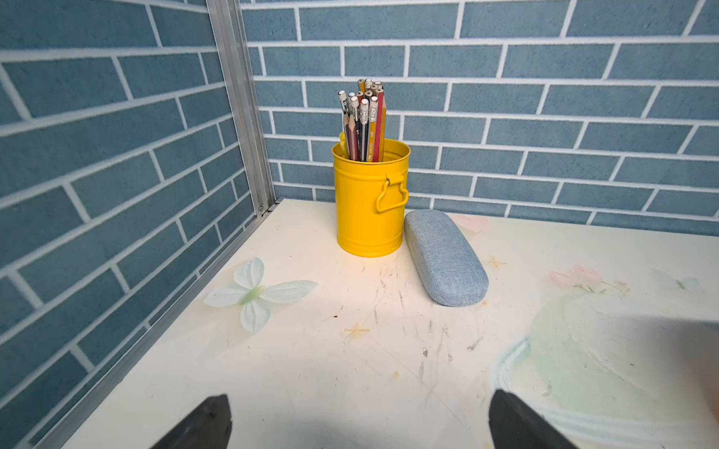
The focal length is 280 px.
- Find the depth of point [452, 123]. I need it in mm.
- approximately 397 mm
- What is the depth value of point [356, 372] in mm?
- approximately 226 mm
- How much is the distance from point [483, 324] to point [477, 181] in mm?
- approximately 232 mm
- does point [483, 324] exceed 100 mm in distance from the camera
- yes
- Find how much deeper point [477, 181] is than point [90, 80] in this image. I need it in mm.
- approximately 171 mm
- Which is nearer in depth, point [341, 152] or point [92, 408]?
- point [92, 408]
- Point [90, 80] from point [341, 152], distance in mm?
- approximately 240 mm
